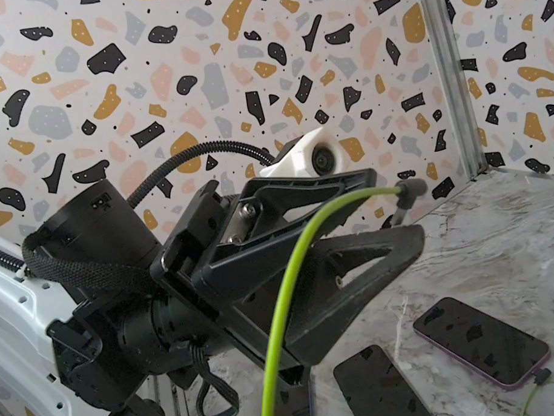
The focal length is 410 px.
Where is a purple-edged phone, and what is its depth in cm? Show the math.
Pixel: (496, 348)
Edges: (432, 307), (532, 371)
Apparent span = sqrt((532 - 432)^2 + (371 - 307)^2) = 119 px
Real span ≈ 13.7 cm
Distance = focal length * real span / apparent span = 410 * 13.7 / 119 = 47.2 cm
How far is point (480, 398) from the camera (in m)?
0.430
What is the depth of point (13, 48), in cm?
61.7
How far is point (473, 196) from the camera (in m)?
0.767
